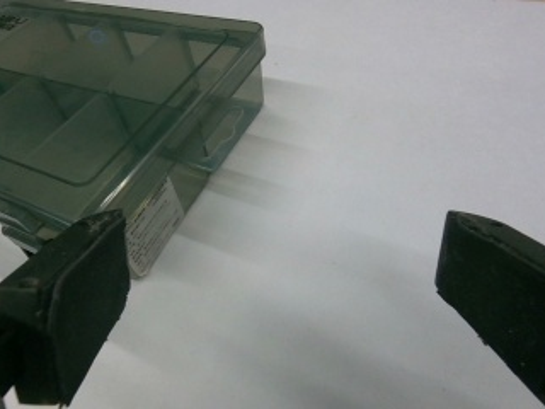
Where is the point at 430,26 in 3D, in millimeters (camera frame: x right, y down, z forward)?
(105, -119, 253)

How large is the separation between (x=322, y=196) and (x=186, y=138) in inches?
2.64

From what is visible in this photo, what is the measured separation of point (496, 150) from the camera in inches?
7.21

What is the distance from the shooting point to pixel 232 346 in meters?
0.133

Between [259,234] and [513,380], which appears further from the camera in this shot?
[259,234]

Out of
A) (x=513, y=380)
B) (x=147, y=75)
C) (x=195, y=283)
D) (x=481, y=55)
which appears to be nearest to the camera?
(x=513, y=380)

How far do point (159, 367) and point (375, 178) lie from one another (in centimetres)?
12.2

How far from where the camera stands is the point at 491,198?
0.166m

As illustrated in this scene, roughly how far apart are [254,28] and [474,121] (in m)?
0.122

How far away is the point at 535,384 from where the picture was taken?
0.232ft

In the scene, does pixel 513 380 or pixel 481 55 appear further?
pixel 481 55

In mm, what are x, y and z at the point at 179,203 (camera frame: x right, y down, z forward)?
(-41, 0, 162)

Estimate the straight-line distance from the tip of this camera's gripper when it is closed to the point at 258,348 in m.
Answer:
0.050

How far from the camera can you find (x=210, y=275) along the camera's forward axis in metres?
0.151

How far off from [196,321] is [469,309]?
0.304ft

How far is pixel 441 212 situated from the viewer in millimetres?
163

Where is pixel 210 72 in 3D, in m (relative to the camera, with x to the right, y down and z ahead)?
(-0.028, -0.059, 0.164)

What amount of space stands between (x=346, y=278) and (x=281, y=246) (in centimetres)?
3.0

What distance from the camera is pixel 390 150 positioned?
18.7cm

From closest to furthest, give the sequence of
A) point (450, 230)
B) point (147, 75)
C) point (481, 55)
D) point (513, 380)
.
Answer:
1. point (450, 230)
2. point (513, 380)
3. point (147, 75)
4. point (481, 55)

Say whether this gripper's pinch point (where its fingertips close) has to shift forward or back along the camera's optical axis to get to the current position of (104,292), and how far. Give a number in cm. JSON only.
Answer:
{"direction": "back", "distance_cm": 3.8}

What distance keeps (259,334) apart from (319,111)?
12.8 centimetres

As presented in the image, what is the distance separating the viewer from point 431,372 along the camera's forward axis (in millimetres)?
124

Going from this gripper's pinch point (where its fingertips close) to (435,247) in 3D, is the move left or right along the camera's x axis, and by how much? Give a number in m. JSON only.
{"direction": "right", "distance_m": 0.063}

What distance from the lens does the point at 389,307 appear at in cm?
13.9

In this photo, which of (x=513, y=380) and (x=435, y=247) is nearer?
(x=513, y=380)

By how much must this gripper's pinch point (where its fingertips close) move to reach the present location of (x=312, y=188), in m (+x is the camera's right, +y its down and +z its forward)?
(0.017, -0.014, 0.063)
